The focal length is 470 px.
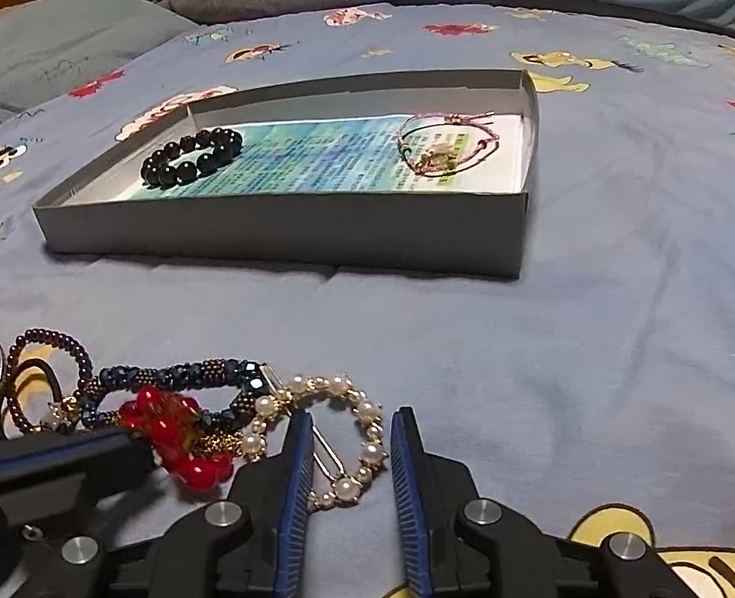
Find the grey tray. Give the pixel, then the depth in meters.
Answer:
(277, 230), 0.196 meters

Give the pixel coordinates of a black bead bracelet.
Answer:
(193,158)

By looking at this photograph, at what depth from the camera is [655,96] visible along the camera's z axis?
0.355m

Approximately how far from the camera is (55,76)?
699 mm

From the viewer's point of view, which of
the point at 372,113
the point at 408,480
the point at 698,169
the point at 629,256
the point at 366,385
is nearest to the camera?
the point at 408,480

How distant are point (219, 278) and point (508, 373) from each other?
131 millimetres

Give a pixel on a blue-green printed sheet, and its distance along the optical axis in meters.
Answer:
(323, 154), 0.301 meters

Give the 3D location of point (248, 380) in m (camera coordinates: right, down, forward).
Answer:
(-0.038, 0.026, 0.145)

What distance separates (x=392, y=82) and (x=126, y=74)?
0.651 metres

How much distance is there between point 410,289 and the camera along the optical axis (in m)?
0.174

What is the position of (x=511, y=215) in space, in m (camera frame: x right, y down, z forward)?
(0.051, -0.029, 0.159)

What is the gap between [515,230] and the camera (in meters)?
0.162

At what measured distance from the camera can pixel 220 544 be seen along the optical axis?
0.228 feet

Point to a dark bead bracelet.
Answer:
(51,341)

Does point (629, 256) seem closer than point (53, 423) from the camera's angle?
No

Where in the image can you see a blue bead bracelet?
(177,380)

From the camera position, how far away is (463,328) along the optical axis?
0.501 ft

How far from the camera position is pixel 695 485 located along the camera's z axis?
9.2 centimetres

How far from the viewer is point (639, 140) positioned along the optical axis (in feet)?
0.883

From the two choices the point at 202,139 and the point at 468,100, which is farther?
the point at 202,139

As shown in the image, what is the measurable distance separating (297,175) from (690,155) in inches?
10.24

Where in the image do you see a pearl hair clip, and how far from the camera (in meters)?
[346, 445], 0.124 meters

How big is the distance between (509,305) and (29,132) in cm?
71.7
